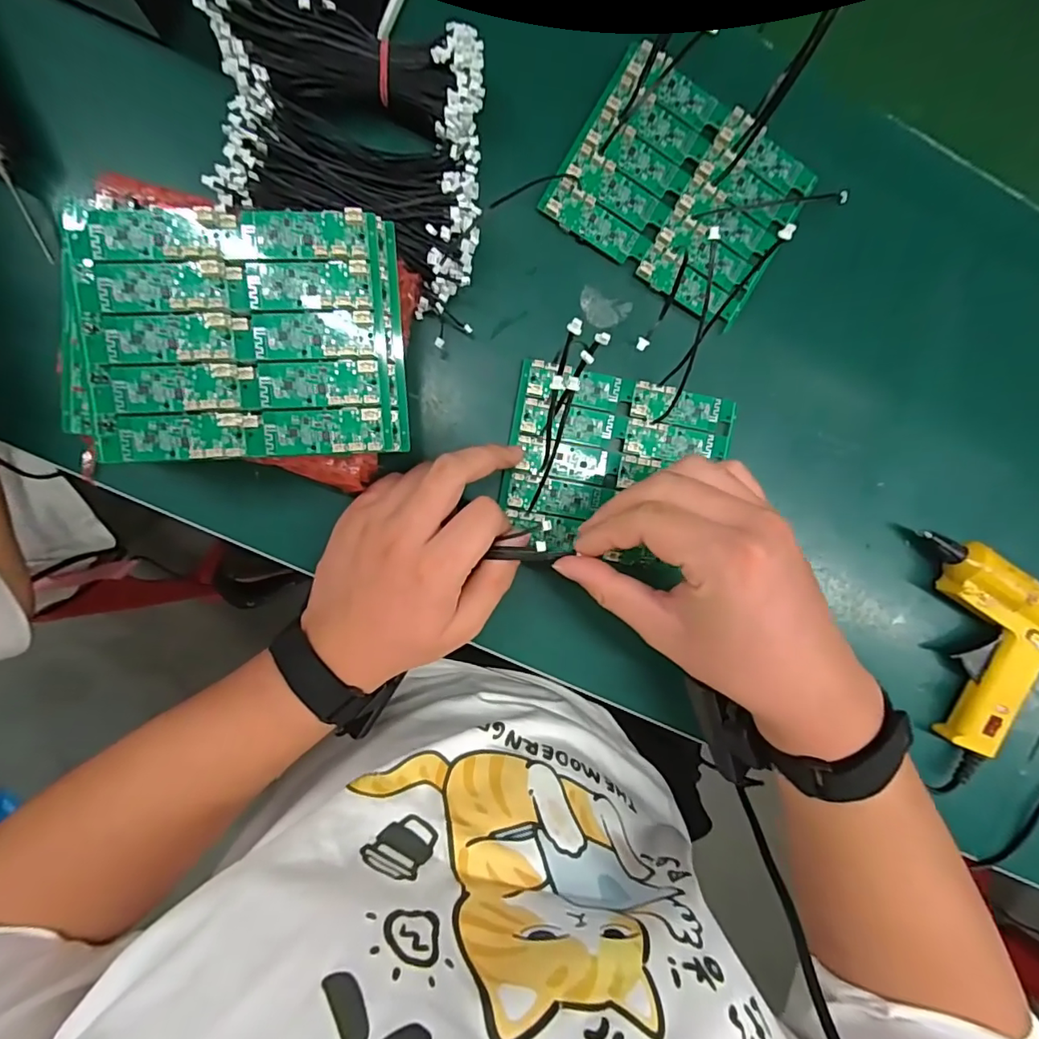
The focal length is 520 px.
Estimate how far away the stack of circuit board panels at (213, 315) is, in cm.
26.7
